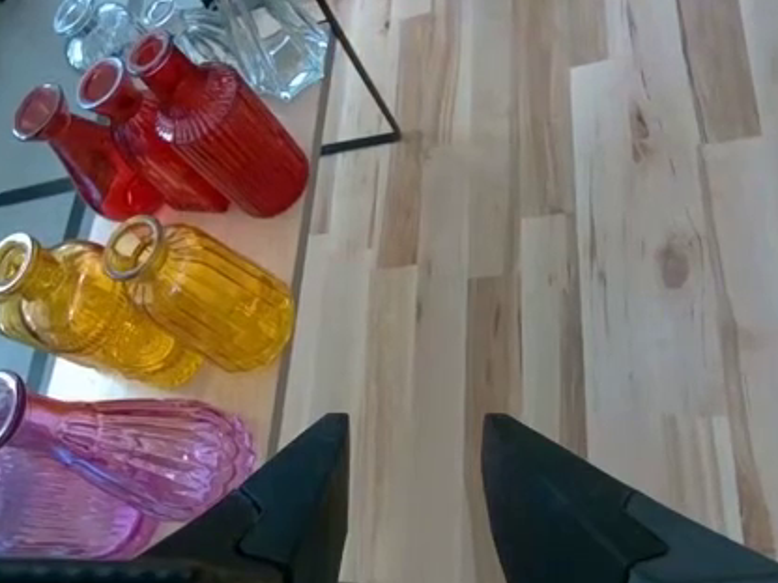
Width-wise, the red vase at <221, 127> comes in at 0.054 meters.
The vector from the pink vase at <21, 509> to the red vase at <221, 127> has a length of 0.225 meters.
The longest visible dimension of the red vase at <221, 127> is 0.130 meters.
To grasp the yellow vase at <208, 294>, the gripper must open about 0.053 meters.
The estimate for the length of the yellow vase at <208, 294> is 0.113 meters.
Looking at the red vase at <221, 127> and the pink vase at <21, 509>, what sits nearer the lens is the pink vase.
